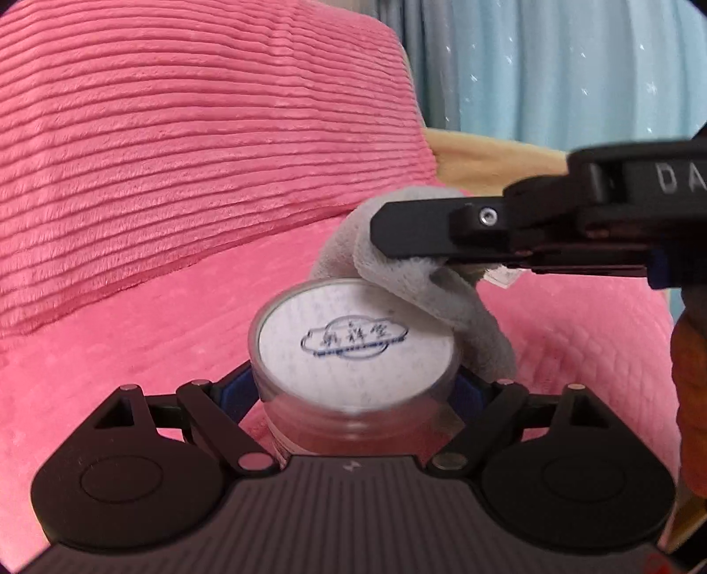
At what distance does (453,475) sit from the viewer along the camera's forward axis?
0.057 metres

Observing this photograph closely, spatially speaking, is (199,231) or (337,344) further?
(199,231)

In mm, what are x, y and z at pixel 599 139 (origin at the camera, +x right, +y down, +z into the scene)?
(538, -331, 523)

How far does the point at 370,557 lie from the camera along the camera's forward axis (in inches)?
1.46

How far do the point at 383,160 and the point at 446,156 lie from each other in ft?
0.624

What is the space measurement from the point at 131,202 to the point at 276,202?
7.69 inches

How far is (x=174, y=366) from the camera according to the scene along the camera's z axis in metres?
0.217

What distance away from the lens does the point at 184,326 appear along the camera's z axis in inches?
10.21

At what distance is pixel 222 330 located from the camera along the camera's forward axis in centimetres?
25.7

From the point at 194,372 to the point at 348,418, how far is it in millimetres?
167

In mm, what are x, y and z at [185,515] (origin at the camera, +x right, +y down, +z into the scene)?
(-29, 39, 41)

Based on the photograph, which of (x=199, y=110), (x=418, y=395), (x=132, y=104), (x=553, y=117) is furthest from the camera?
(x=553, y=117)

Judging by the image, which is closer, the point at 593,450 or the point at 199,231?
the point at 593,450

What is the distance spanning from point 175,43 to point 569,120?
76.0 centimetres

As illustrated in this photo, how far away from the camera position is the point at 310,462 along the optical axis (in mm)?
60

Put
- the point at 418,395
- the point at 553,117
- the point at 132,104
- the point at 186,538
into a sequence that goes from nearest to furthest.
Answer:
the point at 186,538 < the point at 418,395 < the point at 132,104 < the point at 553,117

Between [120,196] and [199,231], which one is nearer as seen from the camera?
[120,196]

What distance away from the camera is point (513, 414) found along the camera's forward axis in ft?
0.250

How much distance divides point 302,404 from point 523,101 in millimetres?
830

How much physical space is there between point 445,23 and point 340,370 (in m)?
0.880

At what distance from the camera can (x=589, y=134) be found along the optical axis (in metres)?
0.535

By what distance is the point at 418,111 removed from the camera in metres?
0.665

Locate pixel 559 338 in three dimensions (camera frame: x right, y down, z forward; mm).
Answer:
(180, 44, 249)
